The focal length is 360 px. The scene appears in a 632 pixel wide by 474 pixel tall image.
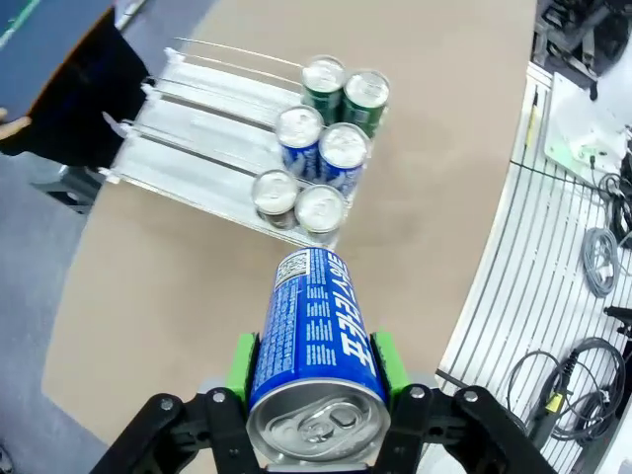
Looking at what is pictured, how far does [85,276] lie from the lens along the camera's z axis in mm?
494

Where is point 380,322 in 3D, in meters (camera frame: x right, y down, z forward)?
(0.090, 0.116, 0.484)

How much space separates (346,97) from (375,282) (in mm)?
254

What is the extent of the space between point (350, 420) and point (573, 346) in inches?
29.76

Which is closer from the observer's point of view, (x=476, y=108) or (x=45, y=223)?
(x=476, y=108)

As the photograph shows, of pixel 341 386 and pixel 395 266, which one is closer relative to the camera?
pixel 341 386

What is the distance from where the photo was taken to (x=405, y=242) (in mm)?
496

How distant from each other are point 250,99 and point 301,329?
0.476 meters

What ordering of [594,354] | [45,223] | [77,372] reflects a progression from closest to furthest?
[77,372], [594,354], [45,223]

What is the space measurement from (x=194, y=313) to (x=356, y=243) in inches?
10.10

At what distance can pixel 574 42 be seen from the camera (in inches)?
51.03

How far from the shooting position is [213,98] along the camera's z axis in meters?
0.519

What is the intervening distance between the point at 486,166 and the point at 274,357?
0.507 metres

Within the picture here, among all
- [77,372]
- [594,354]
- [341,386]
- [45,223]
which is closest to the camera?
[341,386]

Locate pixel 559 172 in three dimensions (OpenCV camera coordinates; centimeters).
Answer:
(53.3, -14.8, 64.1)

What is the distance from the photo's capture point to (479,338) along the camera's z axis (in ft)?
1.989

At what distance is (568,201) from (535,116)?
8.09 inches

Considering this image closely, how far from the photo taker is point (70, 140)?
2.098ft

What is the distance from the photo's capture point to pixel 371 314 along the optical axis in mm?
486

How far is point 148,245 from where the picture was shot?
49.9cm

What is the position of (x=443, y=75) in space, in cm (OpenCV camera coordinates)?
(21.4, -27.6, 52.6)

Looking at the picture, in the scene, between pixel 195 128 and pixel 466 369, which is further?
pixel 466 369

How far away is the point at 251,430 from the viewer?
0.102 metres
